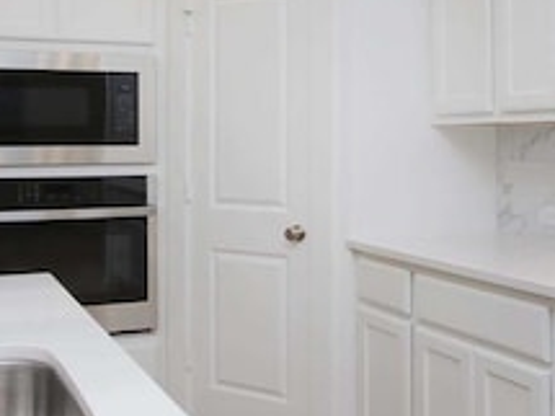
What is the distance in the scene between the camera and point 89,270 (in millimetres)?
3705

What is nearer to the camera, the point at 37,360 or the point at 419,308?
the point at 37,360

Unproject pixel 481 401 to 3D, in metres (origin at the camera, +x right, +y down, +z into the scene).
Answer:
(0.60, 0.56, 2.48)

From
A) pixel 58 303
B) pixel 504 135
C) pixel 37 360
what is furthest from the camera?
pixel 504 135

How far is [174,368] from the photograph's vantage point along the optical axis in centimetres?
384

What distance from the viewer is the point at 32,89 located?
3.60 m

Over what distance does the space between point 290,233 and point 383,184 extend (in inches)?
16.2

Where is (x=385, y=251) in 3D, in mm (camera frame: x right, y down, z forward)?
(383, 149, 2972)

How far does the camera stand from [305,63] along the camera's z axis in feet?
10.8

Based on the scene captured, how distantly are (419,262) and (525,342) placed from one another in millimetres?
557

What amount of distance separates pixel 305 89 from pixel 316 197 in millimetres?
421

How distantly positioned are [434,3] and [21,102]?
1716 mm

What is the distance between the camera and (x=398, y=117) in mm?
3266

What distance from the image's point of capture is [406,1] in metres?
3.24

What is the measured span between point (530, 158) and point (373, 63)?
71 cm

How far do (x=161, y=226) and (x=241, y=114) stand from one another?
25.7 inches

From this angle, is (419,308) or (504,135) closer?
(419,308)

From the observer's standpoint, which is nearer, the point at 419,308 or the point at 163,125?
the point at 419,308

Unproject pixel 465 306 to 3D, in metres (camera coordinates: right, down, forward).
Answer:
(0.57, 0.29, 2.54)

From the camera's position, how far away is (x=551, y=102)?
8.62 feet

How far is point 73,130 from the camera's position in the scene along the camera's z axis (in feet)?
12.0

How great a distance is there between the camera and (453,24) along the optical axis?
311 centimetres

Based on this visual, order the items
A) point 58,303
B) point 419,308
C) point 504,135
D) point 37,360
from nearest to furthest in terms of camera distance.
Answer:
1. point 37,360
2. point 58,303
3. point 419,308
4. point 504,135
